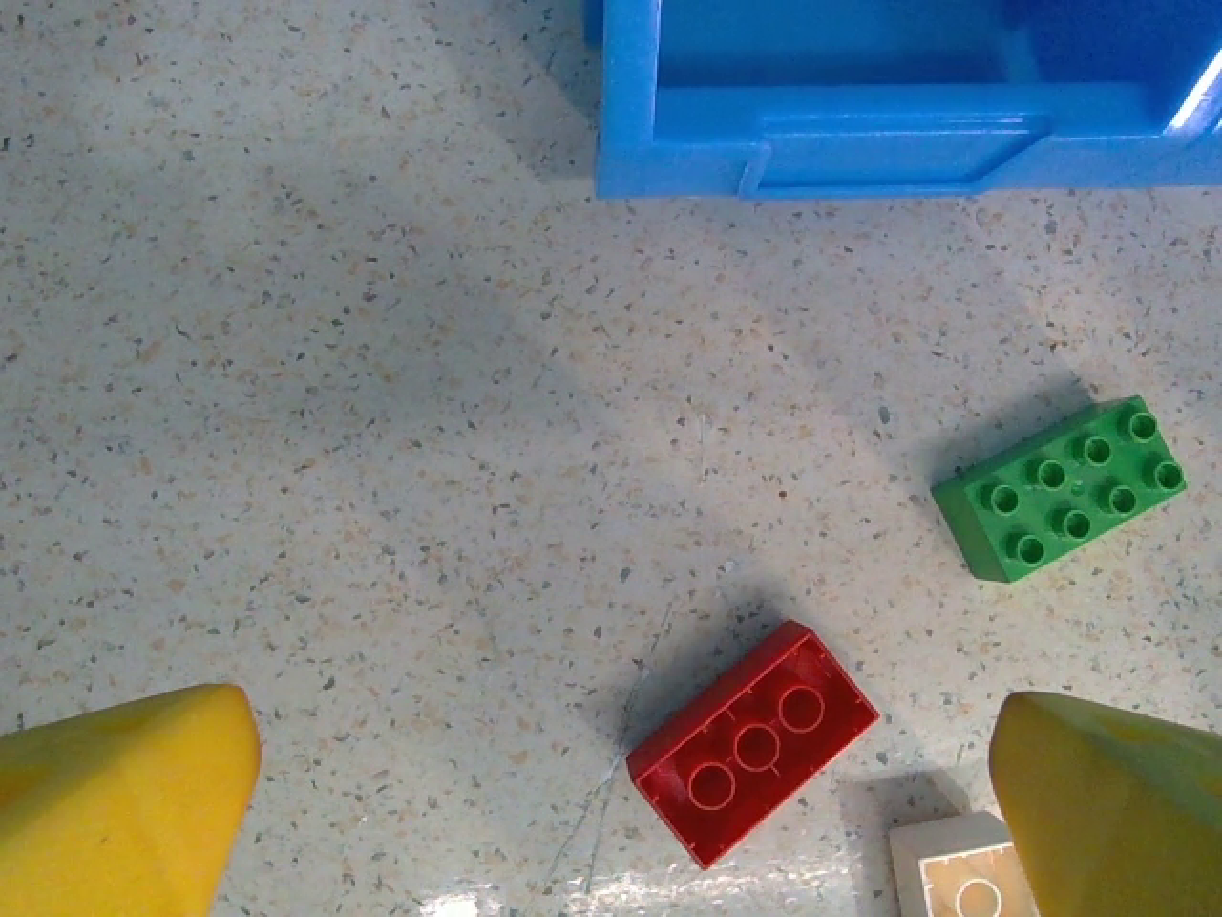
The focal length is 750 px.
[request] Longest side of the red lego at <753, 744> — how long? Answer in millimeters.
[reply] 63 millimeters
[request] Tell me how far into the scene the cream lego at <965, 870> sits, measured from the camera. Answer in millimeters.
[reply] 203 millimeters
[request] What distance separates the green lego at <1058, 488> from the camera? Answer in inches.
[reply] 8.3 inches
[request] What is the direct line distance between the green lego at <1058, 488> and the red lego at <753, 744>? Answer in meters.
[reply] 0.113 meters
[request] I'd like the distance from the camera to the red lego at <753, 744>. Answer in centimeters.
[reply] 20.5 centimeters
